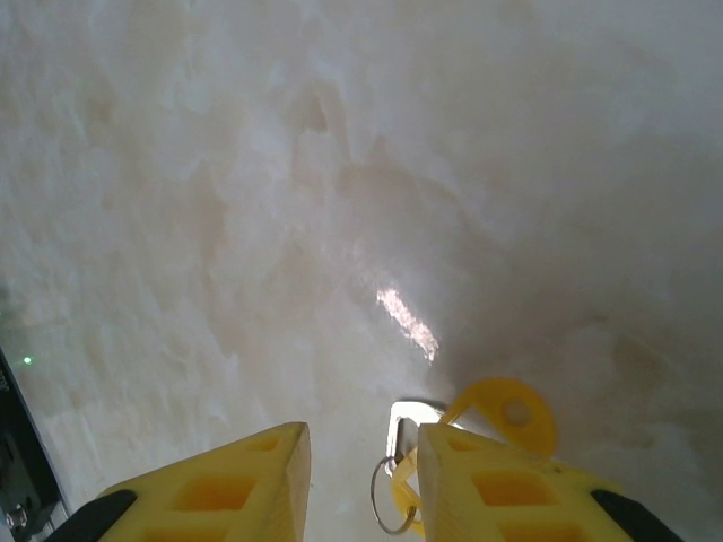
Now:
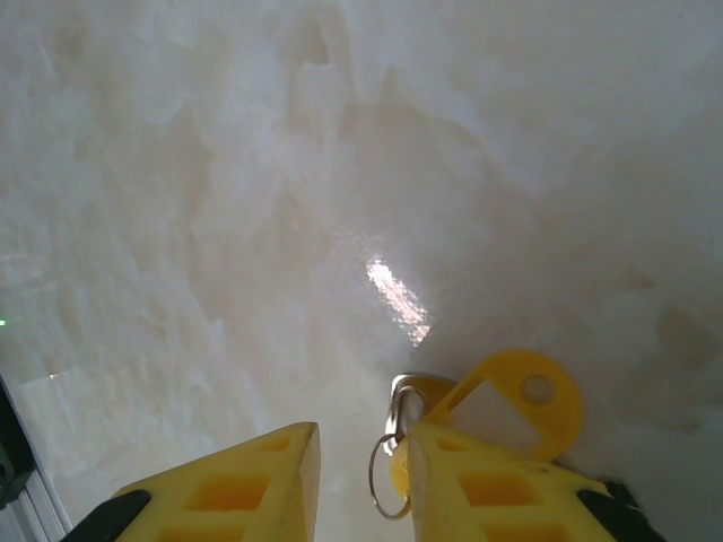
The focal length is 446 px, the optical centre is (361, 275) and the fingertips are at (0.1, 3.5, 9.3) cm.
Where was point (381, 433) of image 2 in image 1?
[381, 456]
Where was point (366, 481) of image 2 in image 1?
[369, 500]
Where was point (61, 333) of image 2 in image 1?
[87, 369]
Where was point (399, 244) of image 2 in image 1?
[392, 285]
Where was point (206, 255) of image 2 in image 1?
[222, 297]
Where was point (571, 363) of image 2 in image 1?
[543, 388]
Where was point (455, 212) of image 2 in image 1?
[439, 258]
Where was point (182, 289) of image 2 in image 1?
[200, 327]
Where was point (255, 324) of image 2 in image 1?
[267, 358]
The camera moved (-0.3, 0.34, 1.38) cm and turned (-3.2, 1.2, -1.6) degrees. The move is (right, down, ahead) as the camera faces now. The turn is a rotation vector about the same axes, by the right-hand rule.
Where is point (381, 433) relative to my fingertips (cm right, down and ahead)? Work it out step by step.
In image 1: (381, 456)
Lens distortion: small
Without the rotation = (381, 456) rotated by (3.2, -1.2, 1.6) degrees = (367, 428)
Disparity in x = 367 − 381 = -14 px
Pixels from centre = 367 − 361 = 6 px
Depth = (focal length × move right − pixels from centre × move ahead) ÷ disparity = (446 × (-0.3) − 6 × 1.38) ÷ (-14) = (-133.8 − 8.28) ÷ (-14) = -142.08 ÷ (-14) = 10.1 cm
Right of the camera = (x − centre x) × depth ÷ focal length = (381 − 361) × 10.1 ÷ 446 = 0.5 cm
Down from the camera = (y − centre y) × depth ÷ focal length = (433 − 275) × 10.1 ÷ 446 = 3.6 cm
Offset = (right, down, depth) − fingertips = (0.5, 3.6, 10.1) − (0.1, 3.5, 9.3) = (0.4, 0.1, 0.8) cm
Is that point where the fingertips would close? maybe
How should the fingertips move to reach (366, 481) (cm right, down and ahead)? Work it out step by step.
In image 1: (369, 500)
Lens distortion: small, but the shift is too small to rely on once the turn is undone
Depth ≈ 11.4 cm
Right of the camera = (x − centre x) × depth ÷ focal length = (366 − 361) × 11.4 ÷ 446 = 0.1 cm
Down from the camera = (y − centre y) × depth ÷ focal length = (481 − 275) × 11.4 ÷ 446 = 5.3 cm
Offset = (right, down, depth) − fingertips = (0.1, 5.3, 11.4) − (0.1, 3.5, 9.3) = (0.0, 1.8, 2.1) cm
Is that point where the fingertips would close? no
